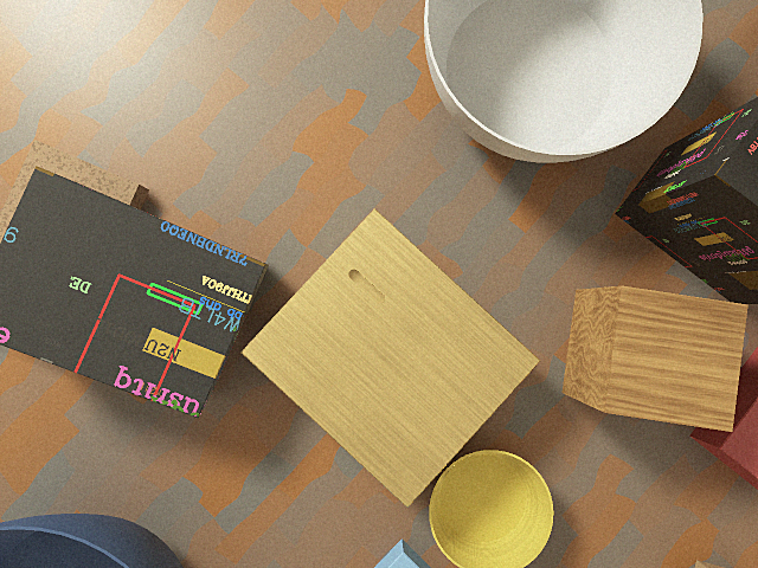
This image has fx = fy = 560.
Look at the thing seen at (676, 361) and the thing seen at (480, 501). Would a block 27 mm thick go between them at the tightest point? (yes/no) yes
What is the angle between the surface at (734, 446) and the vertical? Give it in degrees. 90 deg
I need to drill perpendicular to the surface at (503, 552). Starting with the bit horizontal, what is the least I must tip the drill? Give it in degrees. 19 deg
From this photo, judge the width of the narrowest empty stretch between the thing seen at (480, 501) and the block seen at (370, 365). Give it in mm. 5 mm
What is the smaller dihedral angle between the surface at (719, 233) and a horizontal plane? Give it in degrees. 90 deg
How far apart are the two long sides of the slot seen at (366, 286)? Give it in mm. 5 mm
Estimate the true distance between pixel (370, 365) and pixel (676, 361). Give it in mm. 130 mm
